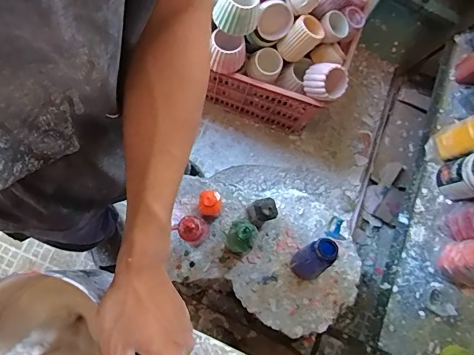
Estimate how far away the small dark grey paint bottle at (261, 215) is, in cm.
90.6
